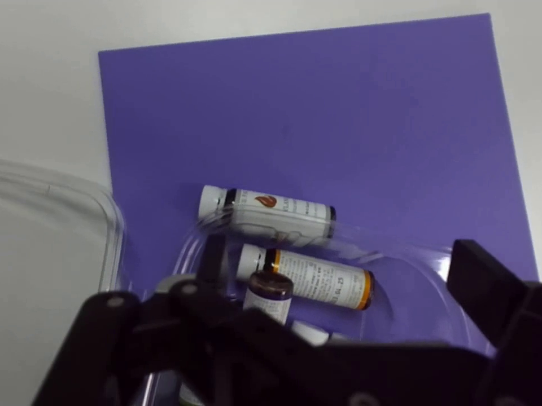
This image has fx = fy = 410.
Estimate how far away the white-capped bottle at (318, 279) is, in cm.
22.9
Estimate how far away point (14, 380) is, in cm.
24.1
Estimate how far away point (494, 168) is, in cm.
26.9
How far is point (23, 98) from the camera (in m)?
0.255
